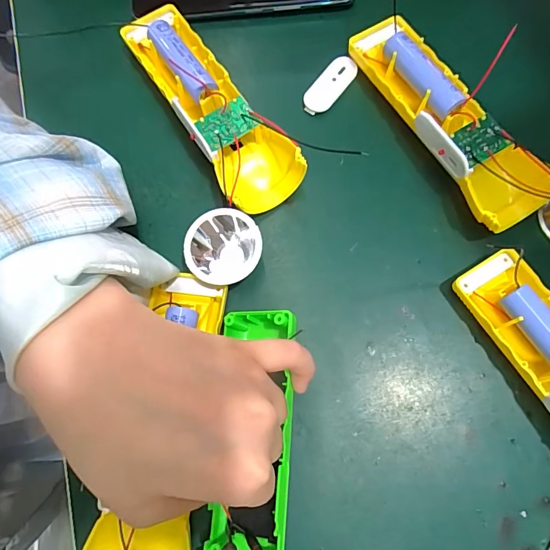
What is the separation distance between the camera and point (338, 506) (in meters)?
0.22

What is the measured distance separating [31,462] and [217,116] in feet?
1.04

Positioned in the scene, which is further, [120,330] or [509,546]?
[509,546]

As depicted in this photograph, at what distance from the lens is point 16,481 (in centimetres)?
32.3

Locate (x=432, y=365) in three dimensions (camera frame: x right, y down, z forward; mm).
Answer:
(95, 55, 234)

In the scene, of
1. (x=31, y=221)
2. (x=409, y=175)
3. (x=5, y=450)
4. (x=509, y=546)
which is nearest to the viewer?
(x=31, y=221)

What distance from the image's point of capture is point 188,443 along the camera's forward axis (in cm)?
14.0

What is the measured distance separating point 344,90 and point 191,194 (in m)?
0.13

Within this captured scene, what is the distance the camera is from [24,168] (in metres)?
0.20

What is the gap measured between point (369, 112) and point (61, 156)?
7.70 inches

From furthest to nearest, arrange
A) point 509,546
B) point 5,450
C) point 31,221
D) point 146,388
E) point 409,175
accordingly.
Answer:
point 5,450, point 409,175, point 509,546, point 31,221, point 146,388

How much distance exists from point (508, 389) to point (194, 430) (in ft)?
0.62

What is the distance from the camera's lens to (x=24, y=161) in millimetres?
202

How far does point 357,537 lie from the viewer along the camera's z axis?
212 millimetres

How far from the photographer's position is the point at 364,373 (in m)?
0.23

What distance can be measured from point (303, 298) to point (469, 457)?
13.2 centimetres

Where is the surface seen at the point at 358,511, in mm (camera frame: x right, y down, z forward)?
(46, 131, 215)

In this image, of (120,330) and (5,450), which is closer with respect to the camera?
(120,330)

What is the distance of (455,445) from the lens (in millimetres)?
222

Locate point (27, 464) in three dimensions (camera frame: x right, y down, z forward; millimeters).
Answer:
(-204, 157, 333)

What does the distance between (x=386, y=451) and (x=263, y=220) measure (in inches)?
6.21

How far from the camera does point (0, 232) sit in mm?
171

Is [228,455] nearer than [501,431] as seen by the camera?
Yes
